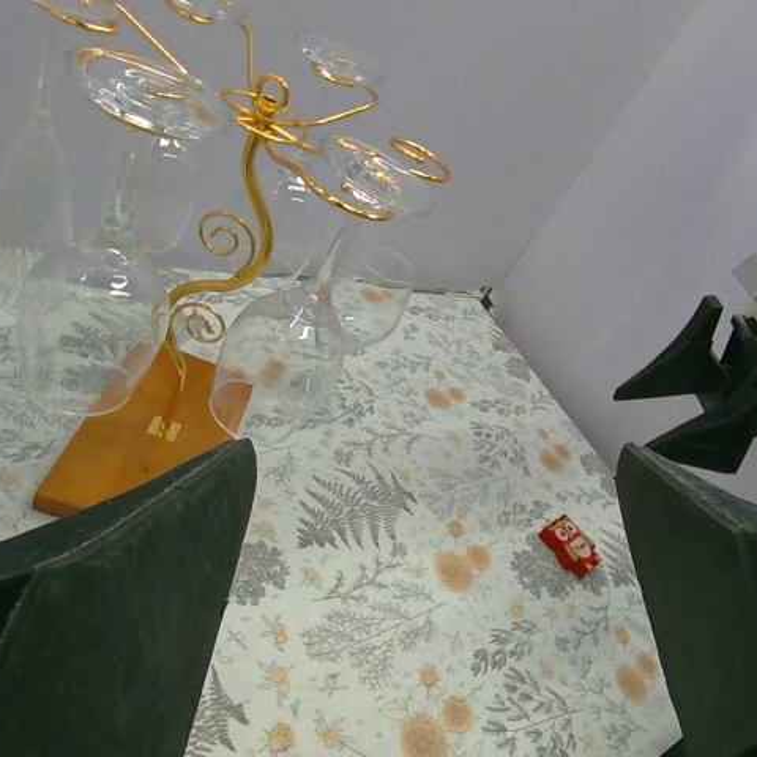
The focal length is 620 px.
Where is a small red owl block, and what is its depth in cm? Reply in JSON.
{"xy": [574, 551], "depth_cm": 71.6}
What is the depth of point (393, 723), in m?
0.485
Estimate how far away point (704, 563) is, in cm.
10.1
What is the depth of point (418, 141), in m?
0.830
